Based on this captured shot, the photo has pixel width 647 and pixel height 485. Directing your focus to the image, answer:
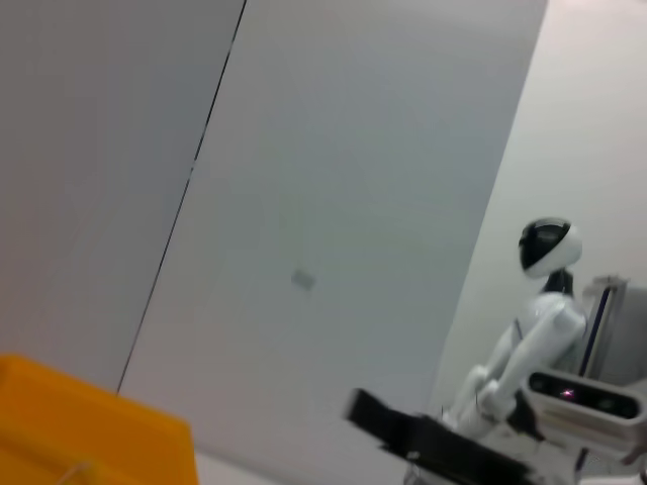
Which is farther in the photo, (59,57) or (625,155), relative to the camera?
(625,155)

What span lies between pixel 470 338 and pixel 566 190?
30.06 inches

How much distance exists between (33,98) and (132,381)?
43.8 centimetres

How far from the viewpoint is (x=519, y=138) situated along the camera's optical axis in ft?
8.930

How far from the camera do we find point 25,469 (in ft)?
1.314

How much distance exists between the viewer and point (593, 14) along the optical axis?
274.8cm

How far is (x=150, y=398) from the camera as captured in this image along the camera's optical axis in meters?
0.833

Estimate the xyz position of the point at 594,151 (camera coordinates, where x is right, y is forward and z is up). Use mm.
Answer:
(1197, 2673, 407)

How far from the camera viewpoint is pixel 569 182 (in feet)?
8.772

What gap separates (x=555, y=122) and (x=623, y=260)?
655 mm

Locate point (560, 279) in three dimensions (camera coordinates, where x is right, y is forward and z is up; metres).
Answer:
(0.772, 1.962, -0.108)

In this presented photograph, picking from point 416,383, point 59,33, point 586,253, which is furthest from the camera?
point 586,253

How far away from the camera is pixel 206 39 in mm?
787

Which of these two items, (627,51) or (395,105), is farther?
(627,51)

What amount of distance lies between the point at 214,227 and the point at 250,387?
0.717 ft

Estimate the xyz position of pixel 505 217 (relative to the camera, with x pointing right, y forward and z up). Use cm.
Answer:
(82.4, 269.0, 12.1)

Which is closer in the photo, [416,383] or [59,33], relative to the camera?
[59,33]

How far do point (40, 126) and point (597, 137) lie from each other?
102.48 inches

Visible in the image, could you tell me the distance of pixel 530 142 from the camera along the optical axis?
8.900 ft

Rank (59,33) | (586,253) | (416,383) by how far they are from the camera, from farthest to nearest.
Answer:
1. (586,253)
2. (416,383)
3. (59,33)

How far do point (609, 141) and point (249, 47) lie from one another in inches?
89.40

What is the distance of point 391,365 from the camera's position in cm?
78.7

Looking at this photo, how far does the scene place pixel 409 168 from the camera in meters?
0.802
